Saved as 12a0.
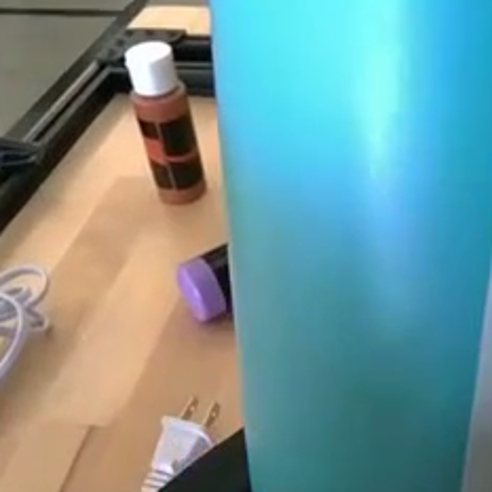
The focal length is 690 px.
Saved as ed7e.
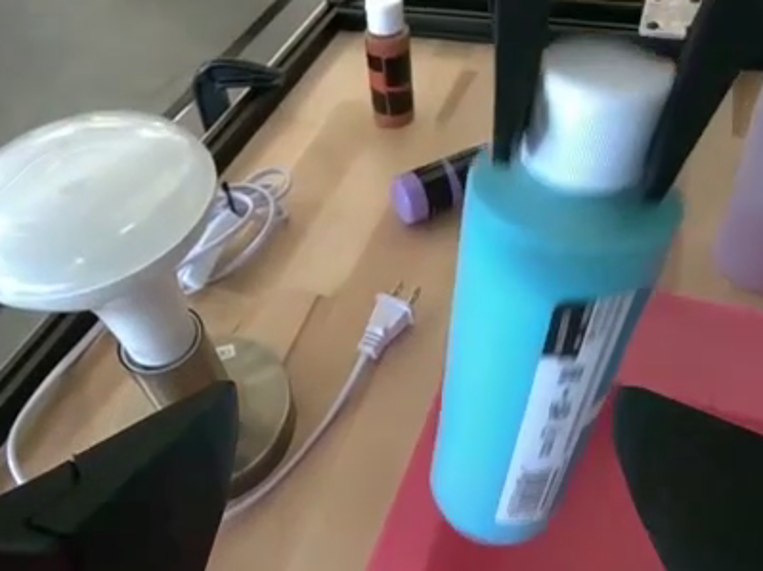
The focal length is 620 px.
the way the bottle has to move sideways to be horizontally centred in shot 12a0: right.
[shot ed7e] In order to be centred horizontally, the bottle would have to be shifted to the left.
